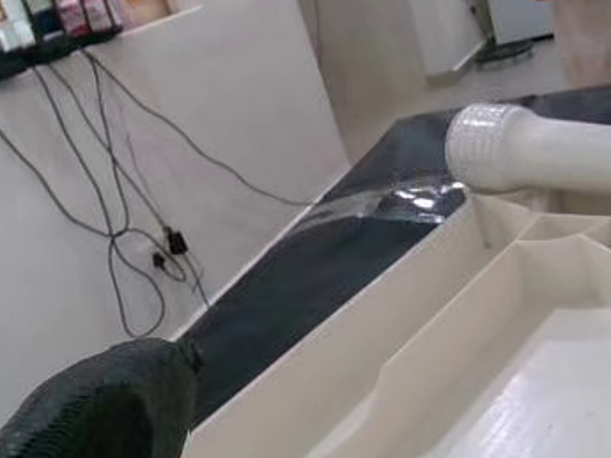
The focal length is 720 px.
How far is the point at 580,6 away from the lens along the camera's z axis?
1221mm

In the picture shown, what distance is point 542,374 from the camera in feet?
0.823

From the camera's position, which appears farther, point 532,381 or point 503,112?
point 503,112

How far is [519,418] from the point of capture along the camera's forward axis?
23.6cm

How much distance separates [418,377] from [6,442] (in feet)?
0.683

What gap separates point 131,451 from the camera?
80 mm

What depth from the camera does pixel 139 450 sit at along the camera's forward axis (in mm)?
81

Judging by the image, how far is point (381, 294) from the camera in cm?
31.5

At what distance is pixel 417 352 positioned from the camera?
0.872 feet

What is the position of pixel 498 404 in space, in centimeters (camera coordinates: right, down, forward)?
(6.8, 6.2, 24.6)

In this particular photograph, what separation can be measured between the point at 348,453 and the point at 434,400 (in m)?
0.041

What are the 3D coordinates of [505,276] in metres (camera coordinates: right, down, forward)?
(0.081, 0.020, 0.287)

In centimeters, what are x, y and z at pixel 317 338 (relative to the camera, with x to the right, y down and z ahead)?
(0.5, 4.5, 29.2)

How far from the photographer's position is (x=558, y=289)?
277 mm

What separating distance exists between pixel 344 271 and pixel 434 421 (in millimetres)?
170

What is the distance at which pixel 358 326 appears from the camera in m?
0.302

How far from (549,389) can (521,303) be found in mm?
52

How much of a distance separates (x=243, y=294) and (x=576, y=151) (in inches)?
8.18

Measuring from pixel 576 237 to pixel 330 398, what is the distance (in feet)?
0.373
